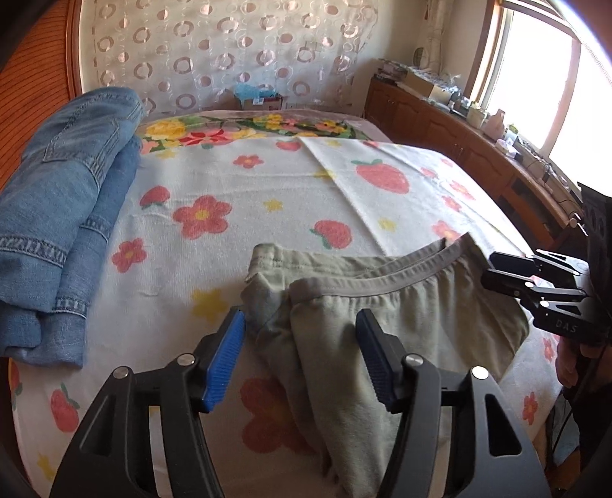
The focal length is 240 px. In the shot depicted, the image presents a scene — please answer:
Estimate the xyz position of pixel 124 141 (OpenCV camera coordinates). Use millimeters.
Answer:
(-173, -115, 164)

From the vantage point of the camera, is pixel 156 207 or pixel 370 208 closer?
pixel 156 207

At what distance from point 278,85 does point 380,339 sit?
200.4 cm

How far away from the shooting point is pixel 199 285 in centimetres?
15.3

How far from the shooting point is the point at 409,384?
0.218 ft

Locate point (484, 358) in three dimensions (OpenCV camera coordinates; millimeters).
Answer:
(148, 80, 134)

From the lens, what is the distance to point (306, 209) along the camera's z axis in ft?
0.70

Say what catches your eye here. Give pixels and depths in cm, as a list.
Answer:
- wooden cabinet [471,142]: 99.2 cm

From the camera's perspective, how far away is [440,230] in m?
0.23

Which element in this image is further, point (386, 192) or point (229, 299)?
point (386, 192)

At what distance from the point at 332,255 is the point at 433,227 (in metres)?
0.14

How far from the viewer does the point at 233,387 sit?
11.6 centimetres

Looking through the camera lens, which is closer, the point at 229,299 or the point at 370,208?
the point at 229,299

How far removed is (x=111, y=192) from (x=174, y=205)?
0.222 feet

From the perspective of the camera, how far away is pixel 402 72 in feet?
4.30

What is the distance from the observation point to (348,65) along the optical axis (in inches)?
57.41

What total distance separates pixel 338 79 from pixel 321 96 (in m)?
0.22

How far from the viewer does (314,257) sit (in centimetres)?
17.4
